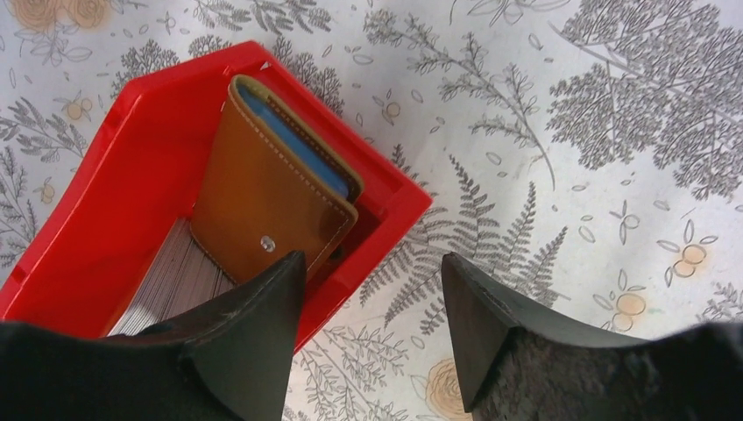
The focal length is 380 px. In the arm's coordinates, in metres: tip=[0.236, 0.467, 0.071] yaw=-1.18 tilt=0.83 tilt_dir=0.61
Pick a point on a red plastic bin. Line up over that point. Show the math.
Red plastic bin: at (78, 272)
Going straight down, the gripper lands at: (372, 261)
Offset right in the picture ≈ -0.142 m
Offset up in the picture ≈ -0.011 m
Picture right, in the arm's axes = (cos(yaw), sin(yaw)) = (cos(-1.18), sin(-1.18)) = (0.381, -0.925)
Picture up, in the arm's axes = (-sin(yaw), cos(yaw)) = (0.925, 0.381)
Move = offset right * picture right + offset up * picture up = -0.142 * (0.381, -0.925) + (-0.011) * (0.925, 0.381) = (-0.064, 0.127) m
New position = tip + move = (0.236, 0.467) + (-0.064, 0.127) = (0.172, 0.594) m
Length of the move = sqrt((-0.064)^2 + 0.127^2) = 0.142 m
Lined up before the move (within 0.02 m)? 0.142 >= 0.02, so no
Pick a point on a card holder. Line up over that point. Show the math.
Card holder: at (282, 189)
Going straight down, the gripper lands at: (372, 261)
Offset right in the picture ≈ -0.037 m
Offset up in the picture ≈ 0.028 m
Picture right, in the arm's axes = (cos(yaw), sin(yaw)) = (cos(-1.18), sin(-1.18)) = (0.381, -0.925)
Picture up, in the arm's axes = (-sin(yaw), cos(yaw)) = (0.925, 0.381)
Move = offset right * picture right + offset up * picture up = -0.037 * (0.381, -0.925) + 0.028 * (0.925, 0.381) = (0.012, 0.045) m
New position = tip + move = (0.236, 0.467) + (0.012, 0.045) = (0.248, 0.512) m
Length of the move = sqrt(0.012^2 + 0.045^2) = 0.047 m
Lined up before the move (within 0.02 m)? 0.047 >= 0.02, so no
